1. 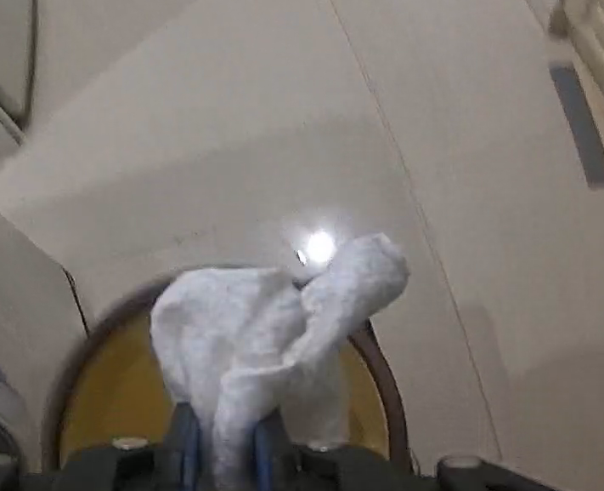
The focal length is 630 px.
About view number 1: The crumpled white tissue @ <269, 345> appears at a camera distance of 5.3 inches.
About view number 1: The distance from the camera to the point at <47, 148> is 45.7 inches.
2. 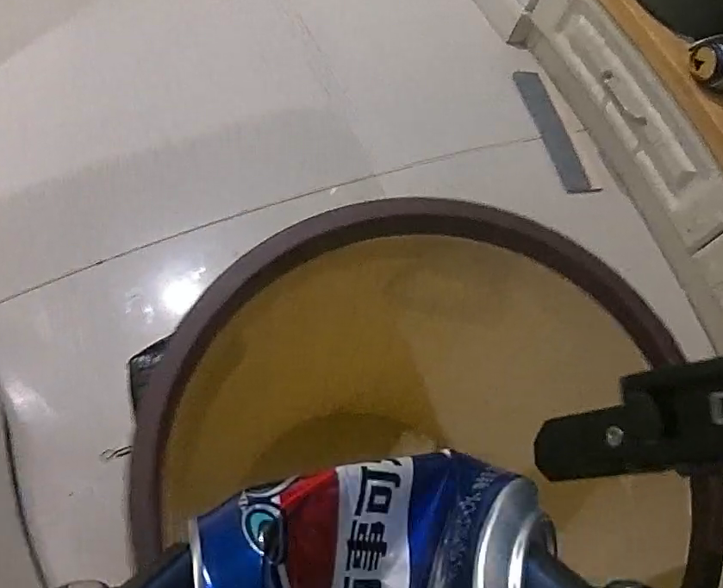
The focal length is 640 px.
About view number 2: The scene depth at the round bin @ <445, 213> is 10.8 inches.
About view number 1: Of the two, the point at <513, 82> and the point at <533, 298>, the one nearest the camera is the point at <533, 298>.
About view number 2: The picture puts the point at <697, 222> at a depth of 33.8 inches.
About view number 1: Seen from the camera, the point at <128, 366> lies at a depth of 18.4 inches.
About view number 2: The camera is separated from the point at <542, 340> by 12.8 inches.
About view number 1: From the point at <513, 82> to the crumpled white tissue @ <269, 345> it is 42.1 inches.
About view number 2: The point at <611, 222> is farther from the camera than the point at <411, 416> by 19.8 inches.
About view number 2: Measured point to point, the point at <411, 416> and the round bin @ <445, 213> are 8.9 inches apart.
